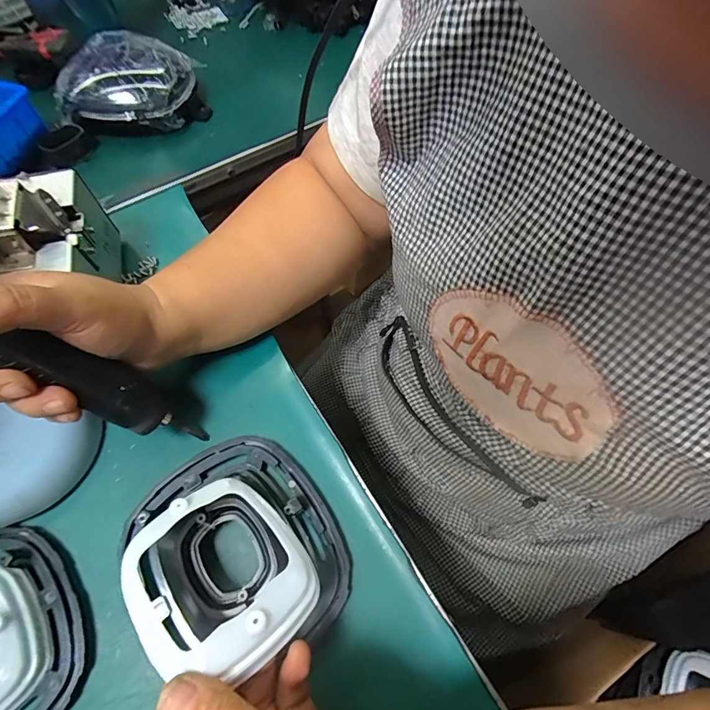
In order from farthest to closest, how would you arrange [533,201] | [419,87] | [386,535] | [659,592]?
[659,592], [386,535], [419,87], [533,201]

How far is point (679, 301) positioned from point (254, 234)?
0.265m

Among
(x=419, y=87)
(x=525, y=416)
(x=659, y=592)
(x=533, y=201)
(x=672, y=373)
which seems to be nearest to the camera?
(x=672, y=373)

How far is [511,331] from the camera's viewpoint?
22.9 centimetres

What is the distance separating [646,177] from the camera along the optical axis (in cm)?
15.8

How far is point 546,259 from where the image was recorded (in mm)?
196

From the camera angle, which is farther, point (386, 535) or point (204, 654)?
point (386, 535)

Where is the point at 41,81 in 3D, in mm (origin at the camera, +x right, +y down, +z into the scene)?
(-388, -339, 503)

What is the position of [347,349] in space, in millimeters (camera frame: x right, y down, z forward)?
(-10, -8, 536)

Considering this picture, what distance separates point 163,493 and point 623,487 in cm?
29.4

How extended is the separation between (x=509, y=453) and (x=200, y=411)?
9.07 inches

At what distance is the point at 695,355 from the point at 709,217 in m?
0.053

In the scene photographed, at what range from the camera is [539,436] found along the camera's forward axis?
0.810 ft

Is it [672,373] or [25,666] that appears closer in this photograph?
[672,373]

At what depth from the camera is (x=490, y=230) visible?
0.735ft

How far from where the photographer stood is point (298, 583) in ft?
0.715

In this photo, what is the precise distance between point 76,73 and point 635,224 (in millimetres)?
547

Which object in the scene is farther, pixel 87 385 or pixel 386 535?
pixel 386 535

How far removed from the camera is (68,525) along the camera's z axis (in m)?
0.287

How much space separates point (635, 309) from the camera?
18.0cm

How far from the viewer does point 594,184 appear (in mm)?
175

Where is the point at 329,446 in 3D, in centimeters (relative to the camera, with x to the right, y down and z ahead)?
(-2.0, 7.0, 31.0)

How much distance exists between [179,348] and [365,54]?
0.239 meters
